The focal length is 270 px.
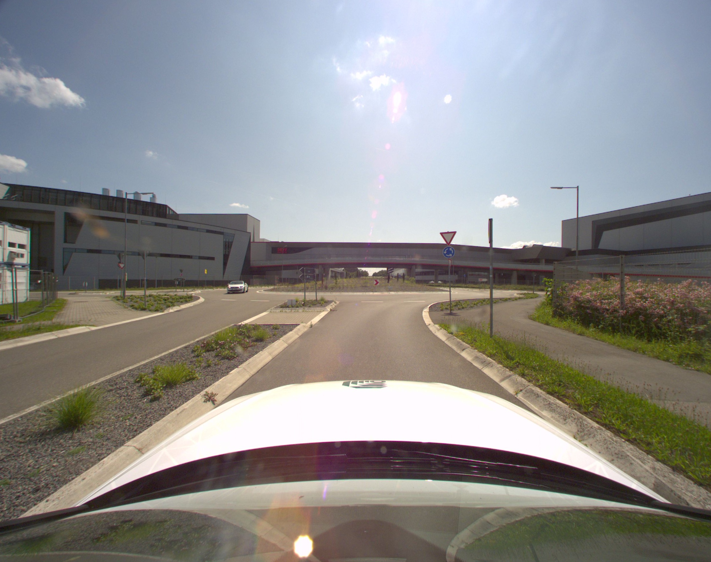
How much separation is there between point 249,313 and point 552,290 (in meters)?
12.6

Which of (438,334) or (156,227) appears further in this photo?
(156,227)

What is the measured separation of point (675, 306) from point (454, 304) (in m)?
8.65

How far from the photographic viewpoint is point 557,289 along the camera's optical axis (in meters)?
9.91

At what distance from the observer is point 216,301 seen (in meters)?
19.1

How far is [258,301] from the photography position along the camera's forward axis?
731 inches

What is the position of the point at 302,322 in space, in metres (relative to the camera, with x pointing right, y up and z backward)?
(-1.90, -1.38, -8.71)

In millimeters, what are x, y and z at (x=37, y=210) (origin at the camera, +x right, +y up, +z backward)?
(-53962, 11325, -44442)

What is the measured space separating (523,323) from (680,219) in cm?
11393

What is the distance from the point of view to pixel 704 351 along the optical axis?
4.79m

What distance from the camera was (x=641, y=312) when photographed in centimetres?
666

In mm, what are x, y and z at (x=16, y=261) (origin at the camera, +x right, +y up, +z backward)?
(-24462, 1278, -18887)

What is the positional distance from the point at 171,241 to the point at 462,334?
64.7 m

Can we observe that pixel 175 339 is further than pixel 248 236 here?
No

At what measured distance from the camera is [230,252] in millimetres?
64765

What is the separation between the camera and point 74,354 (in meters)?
5.68

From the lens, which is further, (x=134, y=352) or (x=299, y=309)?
(x=299, y=309)

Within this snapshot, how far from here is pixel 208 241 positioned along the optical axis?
60.5 metres

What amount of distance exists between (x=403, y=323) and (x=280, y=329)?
13.5 ft

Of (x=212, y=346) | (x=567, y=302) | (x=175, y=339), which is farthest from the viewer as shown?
(x=567, y=302)

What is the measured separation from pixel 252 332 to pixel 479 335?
557 cm

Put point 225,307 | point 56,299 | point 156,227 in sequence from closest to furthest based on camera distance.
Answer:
point 225,307 → point 56,299 → point 156,227

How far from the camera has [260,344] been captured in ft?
19.8
